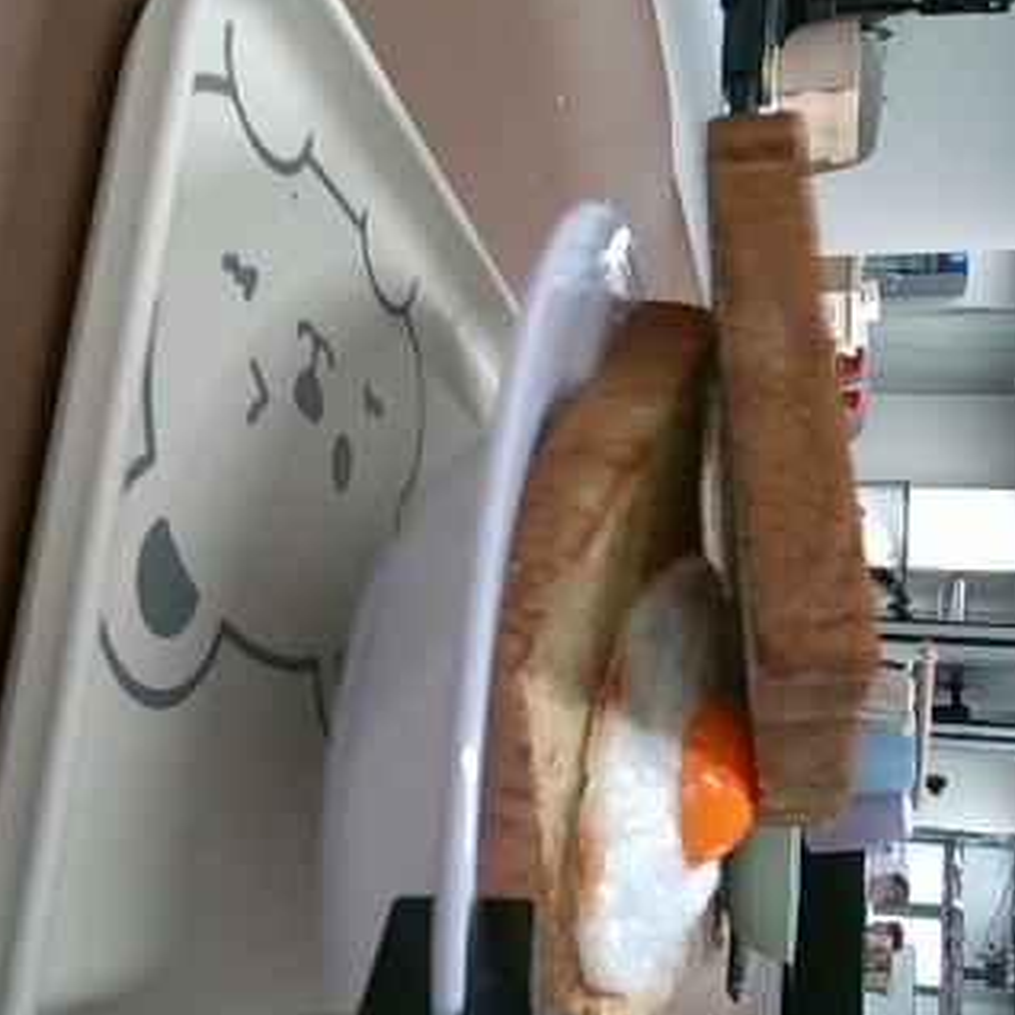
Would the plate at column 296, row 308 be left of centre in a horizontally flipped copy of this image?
no
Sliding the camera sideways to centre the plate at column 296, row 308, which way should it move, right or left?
left
